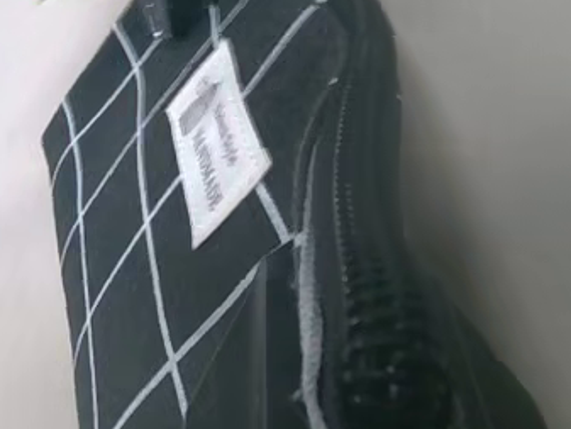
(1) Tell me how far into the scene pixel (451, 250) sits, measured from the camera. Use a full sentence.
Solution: From where the picture was taken, pixel (451, 250) is about 0.114 m away.
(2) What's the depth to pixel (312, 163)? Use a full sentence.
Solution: In this image, the depth of pixel (312, 163) is roughly 0.085 m.
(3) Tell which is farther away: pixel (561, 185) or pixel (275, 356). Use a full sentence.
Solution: Of pixel (561, 185) and pixel (275, 356), the one with the larger depth is pixel (561, 185).
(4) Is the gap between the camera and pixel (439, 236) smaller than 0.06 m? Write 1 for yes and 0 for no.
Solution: 0
